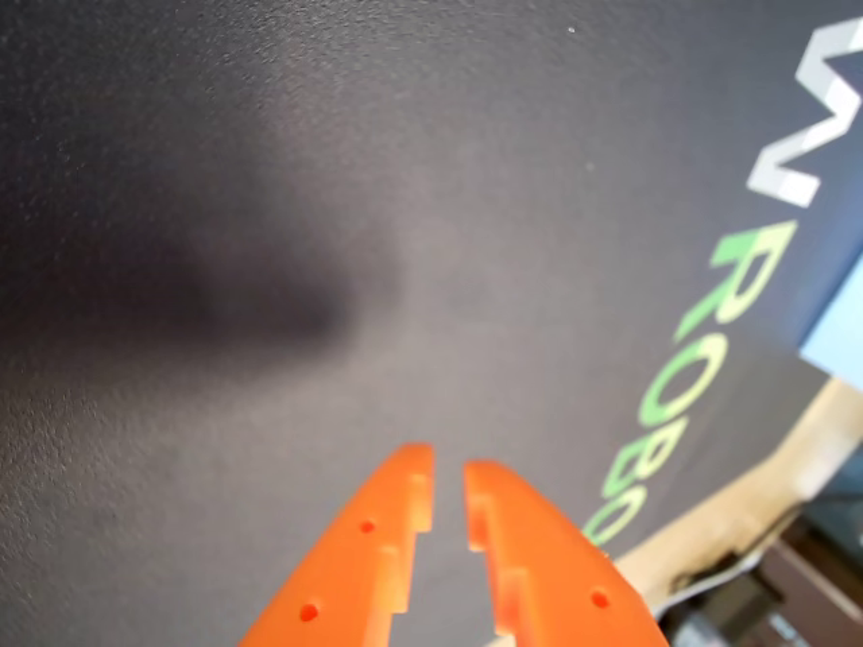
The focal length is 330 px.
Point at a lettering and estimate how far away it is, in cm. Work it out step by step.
Pixel: (703, 344)
Endpoints: (642, 425), (723, 335)
Apparent size = sqrt((723 - 642)^2 + (425 - 335)^2) = 121 px
Real size: about 11.3 cm
Depth = focal length * real size / apparent size = 330 * 11.3 / 121 = 30.8 cm
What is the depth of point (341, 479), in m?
0.177
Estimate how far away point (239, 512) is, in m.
0.157
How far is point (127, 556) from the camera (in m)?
0.141
